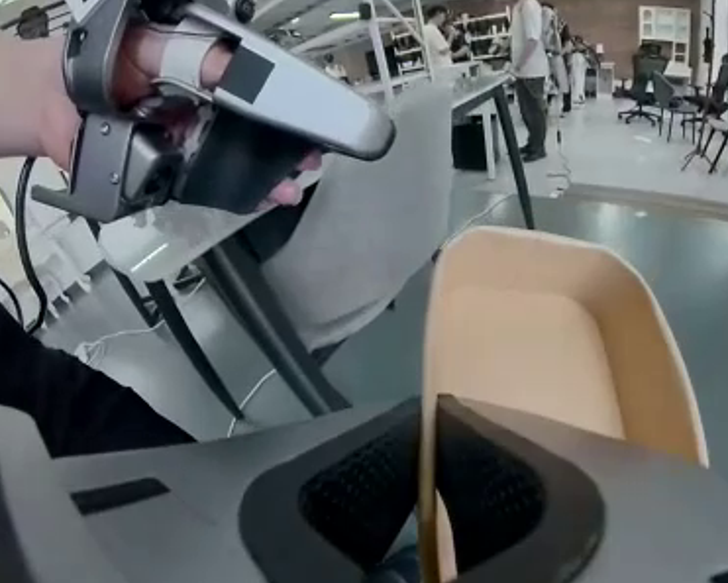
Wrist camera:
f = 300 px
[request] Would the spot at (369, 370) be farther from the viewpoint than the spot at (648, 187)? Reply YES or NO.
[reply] NO
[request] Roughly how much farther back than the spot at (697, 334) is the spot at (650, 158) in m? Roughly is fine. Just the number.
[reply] 1.17
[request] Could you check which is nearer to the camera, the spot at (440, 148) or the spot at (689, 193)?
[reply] spot at (440, 148)
